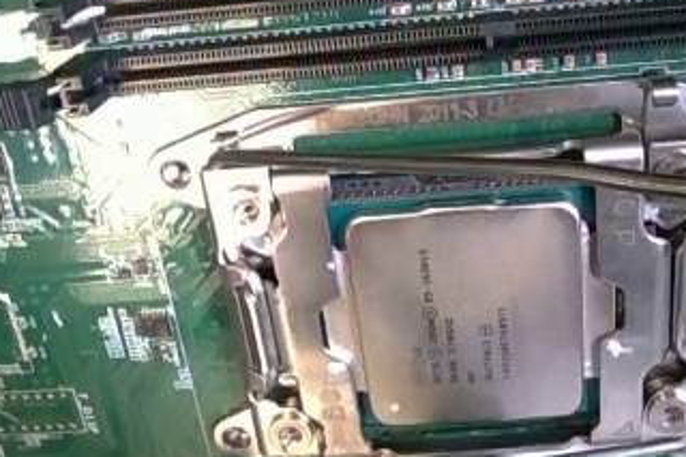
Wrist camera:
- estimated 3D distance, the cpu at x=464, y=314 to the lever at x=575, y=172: 3 cm.
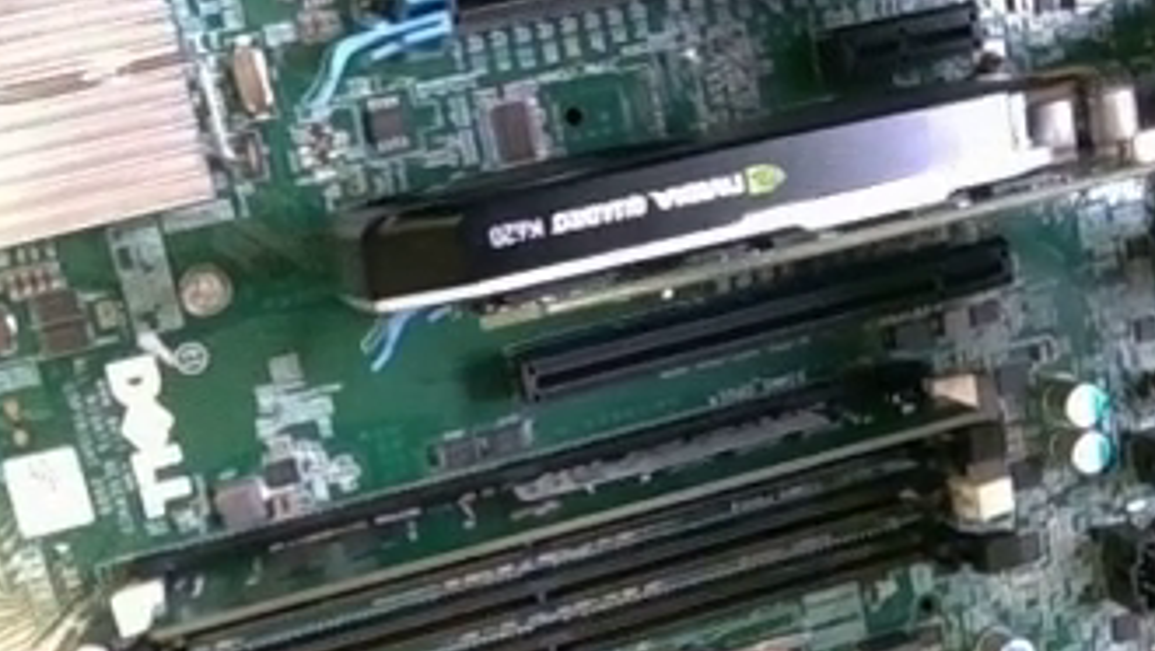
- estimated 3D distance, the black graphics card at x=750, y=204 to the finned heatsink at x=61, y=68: 11 cm.
